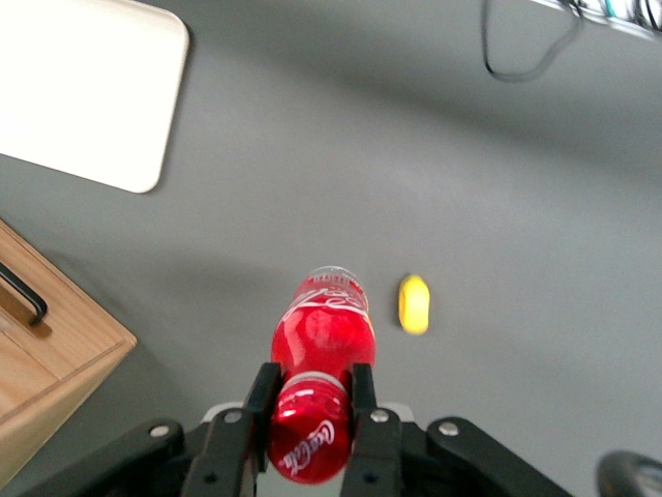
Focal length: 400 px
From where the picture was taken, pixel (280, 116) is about 61 cm away.
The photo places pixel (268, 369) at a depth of 14 cm.
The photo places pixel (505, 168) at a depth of 62 cm.
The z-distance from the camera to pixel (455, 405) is 68 cm.
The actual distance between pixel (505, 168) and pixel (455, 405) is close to 40 cm.
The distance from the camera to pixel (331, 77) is 60 cm.
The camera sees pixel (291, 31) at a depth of 59 cm.
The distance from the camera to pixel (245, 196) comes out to 63 cm.
